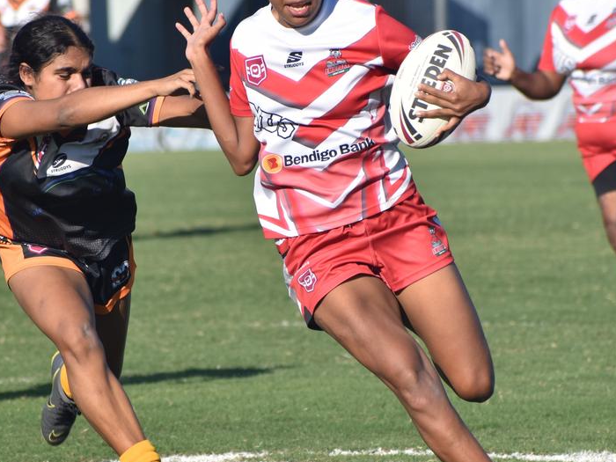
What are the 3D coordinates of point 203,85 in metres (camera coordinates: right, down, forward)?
(-0.35, -0.49, 9.82)

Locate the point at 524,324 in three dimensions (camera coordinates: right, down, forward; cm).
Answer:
(145, 62, 1958)

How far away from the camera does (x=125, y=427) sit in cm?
997

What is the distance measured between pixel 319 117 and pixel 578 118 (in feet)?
24.1

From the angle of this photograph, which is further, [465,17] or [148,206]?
[465,17]

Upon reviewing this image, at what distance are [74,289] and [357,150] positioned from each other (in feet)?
4.29

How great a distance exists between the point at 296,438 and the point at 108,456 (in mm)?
925

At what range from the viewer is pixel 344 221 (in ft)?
32.6

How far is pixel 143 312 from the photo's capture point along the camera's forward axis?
21.7 meters

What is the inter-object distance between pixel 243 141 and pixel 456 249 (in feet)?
57.3

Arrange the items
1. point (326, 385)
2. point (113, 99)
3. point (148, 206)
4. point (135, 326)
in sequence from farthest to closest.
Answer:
point (148, 206) → point (135, 326) → point (326, 385) → point (113, 99)

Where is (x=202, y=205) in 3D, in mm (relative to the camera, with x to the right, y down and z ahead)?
(-1337, -324, 37146)

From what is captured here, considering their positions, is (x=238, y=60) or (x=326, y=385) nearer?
(x=238, y=60)

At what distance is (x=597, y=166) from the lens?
55.5ft

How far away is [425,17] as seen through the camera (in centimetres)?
6982

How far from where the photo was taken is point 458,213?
3361 cm

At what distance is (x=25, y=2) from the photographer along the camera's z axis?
23.2 metres

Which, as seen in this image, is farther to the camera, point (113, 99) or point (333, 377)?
point (333, 377)

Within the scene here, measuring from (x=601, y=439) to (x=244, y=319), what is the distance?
790 cm

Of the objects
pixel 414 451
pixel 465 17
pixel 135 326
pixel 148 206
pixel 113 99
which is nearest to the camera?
pixel 113 99

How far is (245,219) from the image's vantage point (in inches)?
1335

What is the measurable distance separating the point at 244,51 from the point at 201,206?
26.8m

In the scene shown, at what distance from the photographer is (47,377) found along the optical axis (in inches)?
672
